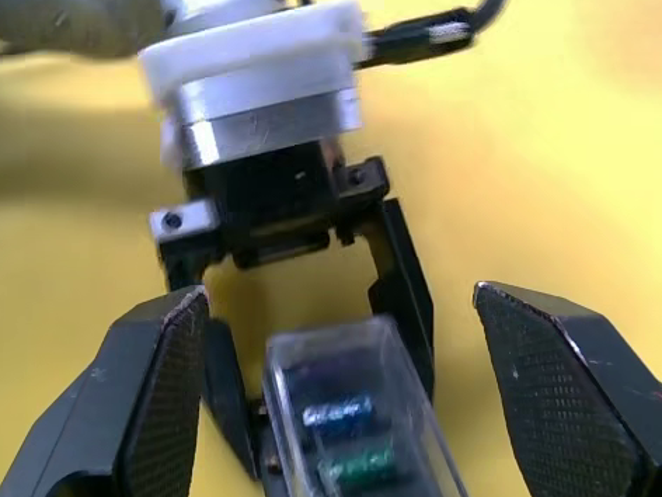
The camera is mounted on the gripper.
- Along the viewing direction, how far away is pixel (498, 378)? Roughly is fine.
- 0.10 m
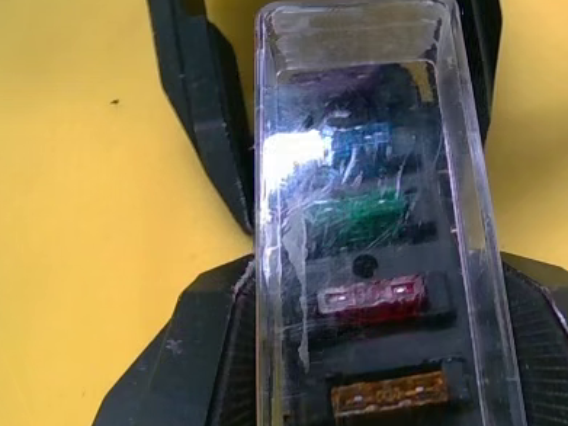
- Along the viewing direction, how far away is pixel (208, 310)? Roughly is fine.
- 0.08 m
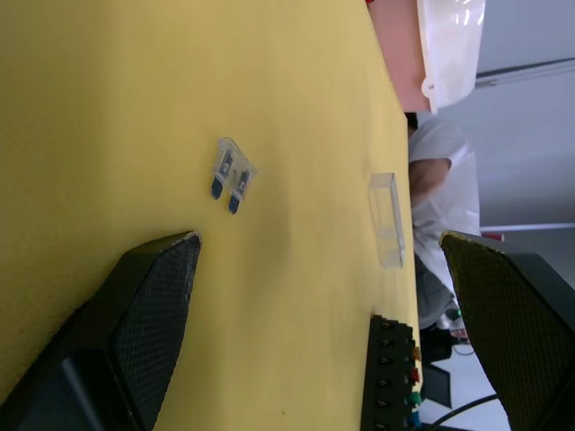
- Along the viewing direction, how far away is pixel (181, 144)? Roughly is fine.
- 0.10 m
